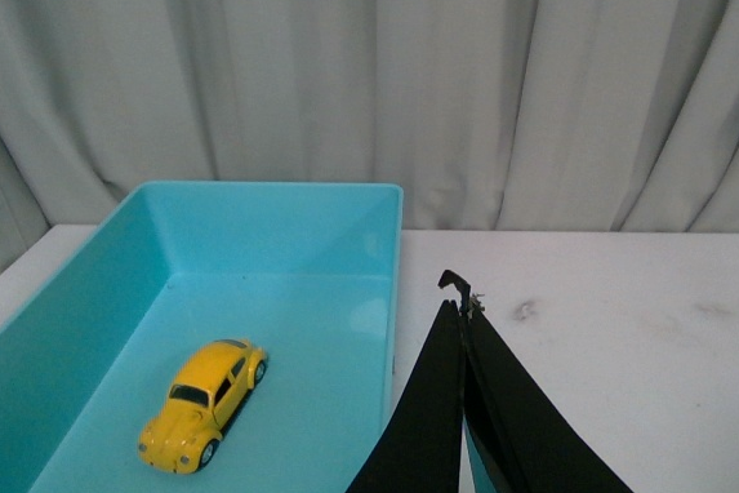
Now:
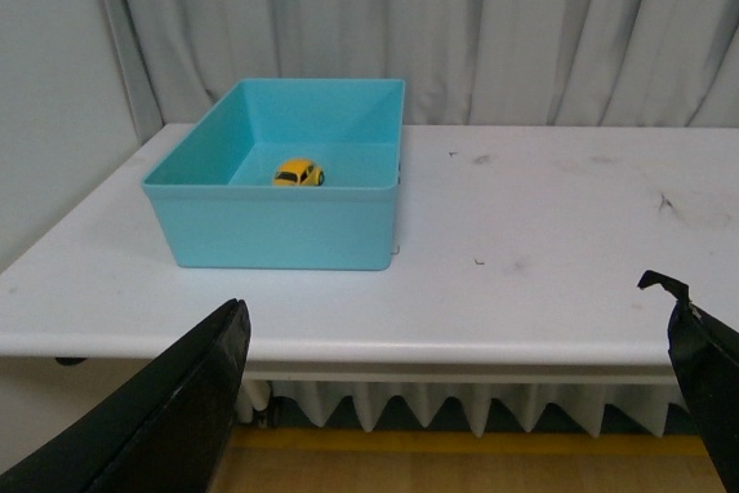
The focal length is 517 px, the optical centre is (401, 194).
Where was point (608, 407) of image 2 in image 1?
hidden
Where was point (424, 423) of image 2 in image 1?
hidden
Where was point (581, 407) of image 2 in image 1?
hidden
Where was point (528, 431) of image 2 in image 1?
hidden
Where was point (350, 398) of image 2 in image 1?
hidden
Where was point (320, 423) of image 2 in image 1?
hidden
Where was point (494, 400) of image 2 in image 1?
hidden
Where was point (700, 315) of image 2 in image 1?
on the gripper
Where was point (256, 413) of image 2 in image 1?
hidden
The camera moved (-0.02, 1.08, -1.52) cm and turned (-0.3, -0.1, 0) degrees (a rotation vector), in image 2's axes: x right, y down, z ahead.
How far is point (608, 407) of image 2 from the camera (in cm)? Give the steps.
In image 1: hidden, so can't triangulate
Estimated depth ≈ 94.4 cm
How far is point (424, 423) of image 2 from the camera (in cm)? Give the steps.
In image 1: hidden, so can't triangulate
Estimated depth ≈ 94.3 cm
